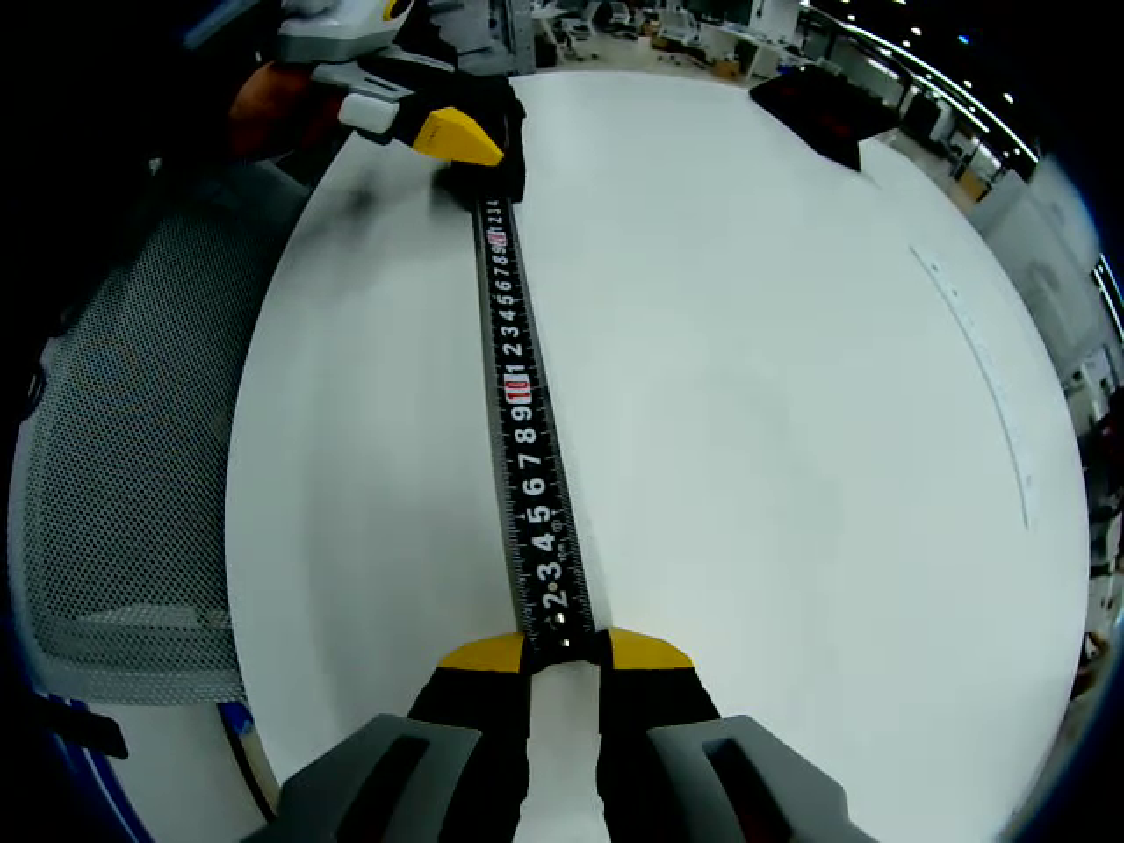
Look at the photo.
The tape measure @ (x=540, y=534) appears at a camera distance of 11.8cm.
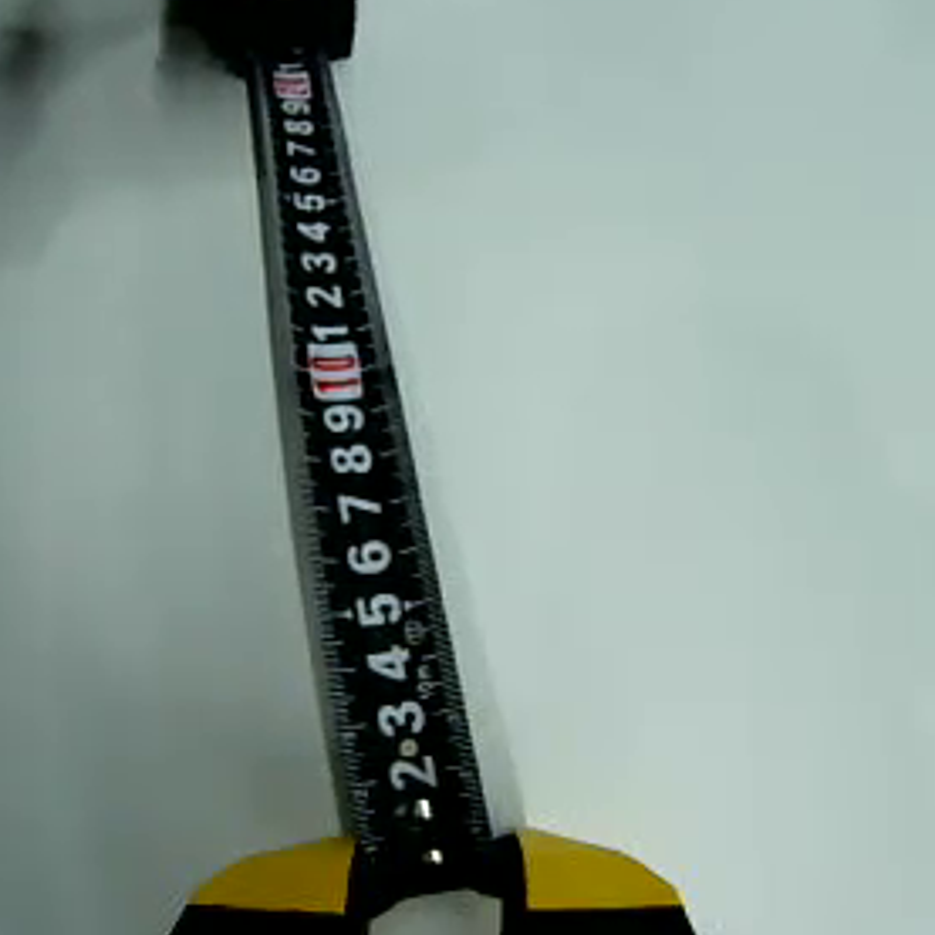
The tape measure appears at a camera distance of 11.7cm.
